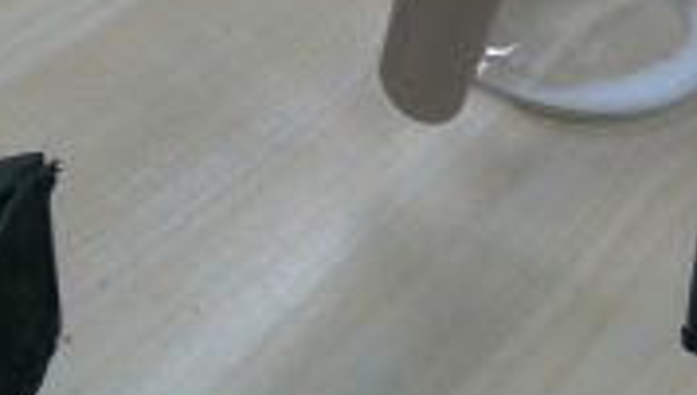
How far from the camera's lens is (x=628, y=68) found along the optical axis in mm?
197

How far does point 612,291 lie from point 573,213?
0.018 metres

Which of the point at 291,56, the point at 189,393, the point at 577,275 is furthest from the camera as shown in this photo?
the point at 291,56

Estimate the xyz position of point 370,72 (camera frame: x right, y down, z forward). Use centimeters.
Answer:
(0.5, -2.9, 19.2)

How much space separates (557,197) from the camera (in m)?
0.178

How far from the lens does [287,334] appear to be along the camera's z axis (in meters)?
0.154

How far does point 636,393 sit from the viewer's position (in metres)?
0.155

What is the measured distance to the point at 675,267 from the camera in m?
0.172

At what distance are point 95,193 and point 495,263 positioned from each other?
0.079m

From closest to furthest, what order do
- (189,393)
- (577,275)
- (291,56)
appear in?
(189,393)
(577,275)
(291,56)

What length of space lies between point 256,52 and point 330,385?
0.262 ft

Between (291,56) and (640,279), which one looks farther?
(291,56)

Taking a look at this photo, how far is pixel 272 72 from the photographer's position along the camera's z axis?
188 mm

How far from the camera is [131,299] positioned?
0.505 feet

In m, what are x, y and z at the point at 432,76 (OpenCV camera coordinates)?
(0.014, -0.021, 0.146)

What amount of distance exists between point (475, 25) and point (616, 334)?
0.213 ft

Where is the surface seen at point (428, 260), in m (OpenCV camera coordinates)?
(0.015, 0.012, 0.166)

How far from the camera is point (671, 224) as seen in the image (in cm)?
17.7

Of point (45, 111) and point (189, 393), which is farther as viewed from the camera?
point (45, 111)

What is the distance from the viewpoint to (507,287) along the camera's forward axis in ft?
0.539

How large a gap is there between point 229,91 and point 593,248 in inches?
3.24

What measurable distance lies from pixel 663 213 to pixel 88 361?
0.117m
